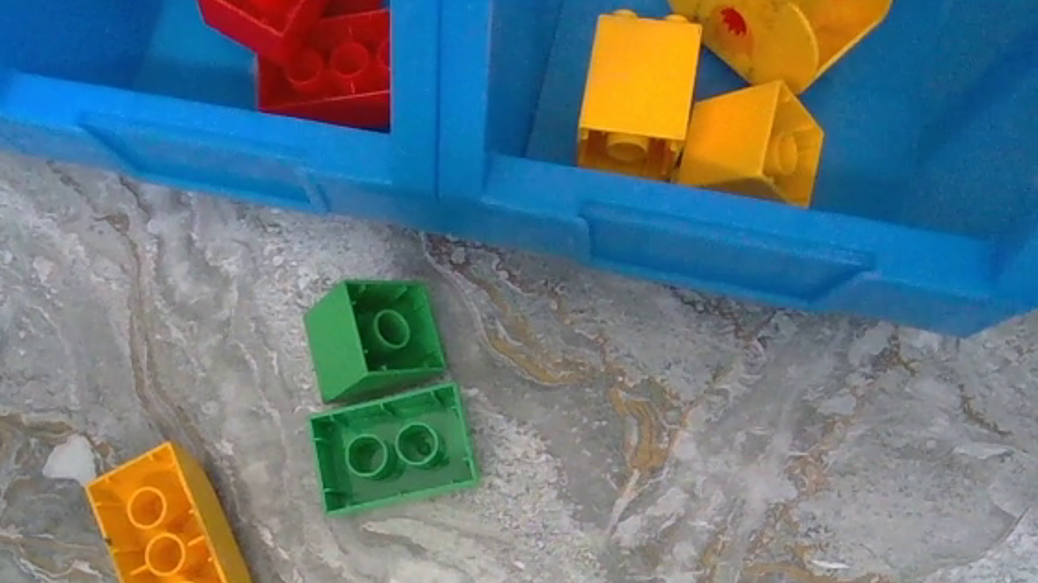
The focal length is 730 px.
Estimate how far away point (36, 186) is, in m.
0.279
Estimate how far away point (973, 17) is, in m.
0.217
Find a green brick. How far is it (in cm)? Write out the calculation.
Pixel: (372, 329)
Opposite edges: (311, 350), (434, 320)
Apparent size = √((434 − 311)² + (350 − 320)²) = 127 px
Physical size ≈ 4.1 cm
Depth = focal length × physical size / apparent size = 730 × 4.1 / 127 = 23.6 cm
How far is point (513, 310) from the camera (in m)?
0.246
